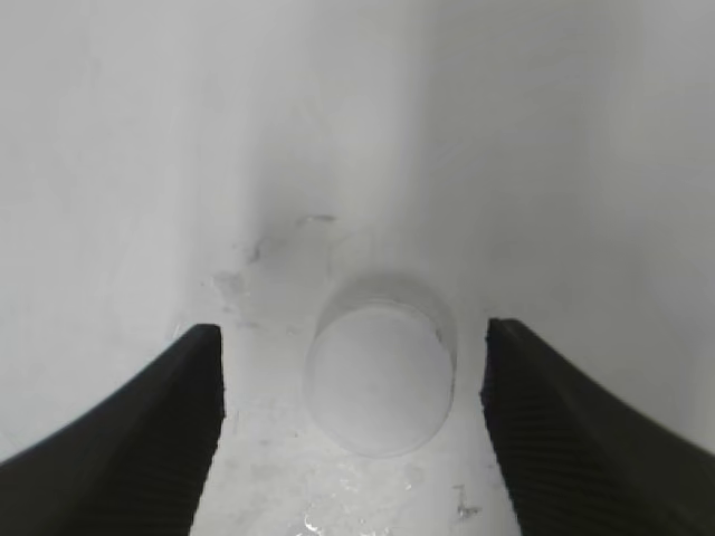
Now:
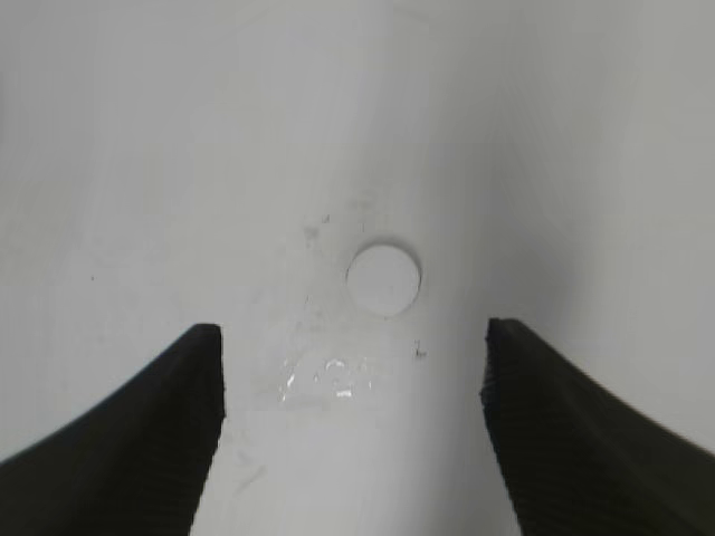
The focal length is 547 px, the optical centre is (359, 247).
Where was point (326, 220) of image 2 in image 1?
[252, 256]
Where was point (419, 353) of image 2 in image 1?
[466, 503]
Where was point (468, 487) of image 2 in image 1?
out of view
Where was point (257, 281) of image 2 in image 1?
hidden
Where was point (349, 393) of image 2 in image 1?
out of view
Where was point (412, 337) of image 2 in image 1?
[449, 473]
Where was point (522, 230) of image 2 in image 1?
[665, 237]
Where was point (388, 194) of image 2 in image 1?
[367, 191]
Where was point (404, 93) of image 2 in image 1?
out of view
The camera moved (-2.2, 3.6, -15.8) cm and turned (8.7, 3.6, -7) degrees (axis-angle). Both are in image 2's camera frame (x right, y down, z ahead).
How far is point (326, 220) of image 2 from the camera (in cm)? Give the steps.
In image 1: (252, 256)
Lens distortion: small
Corrected for the turn = (252, 256) rotated by (-8.7, -3.6, 7) degrees = (209, 325)
Disparity in x = 209 - 326 = -117 px
Pixels from centre = 209 - 359 = -150 px
Depth = (focal length * move right - pixels from centre * move ahead) / disparity = (547 * (-2.2) - (-150) * (-15.8)) / (-117) = (-1203.4 - 2370) / (-117) = -3573.4 / (-117) = 30.5 cm
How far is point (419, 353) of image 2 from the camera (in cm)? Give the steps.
In image 1: (466, 503)
Lens distortion: small
Corrected for the turn = (466, 503) rotated by (-8.7, -3.6, 7) degrees = (399, 620)
Disparity in y = 620 - 353 = 267 px
Pixels from centre = 620 - 247 = 373 px
Depth = (focal length * move down - pixels from centre * move ahead) / disparity = (547 * 3.6 - 373 * (-15.8)) / 267 = (1969.2 - (-5893.4)) / 267 = 7862.6 / 267 = 29.4 cm
